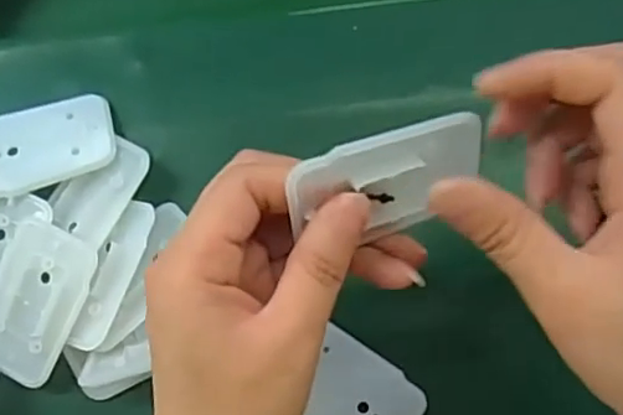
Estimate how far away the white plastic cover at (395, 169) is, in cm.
24.2
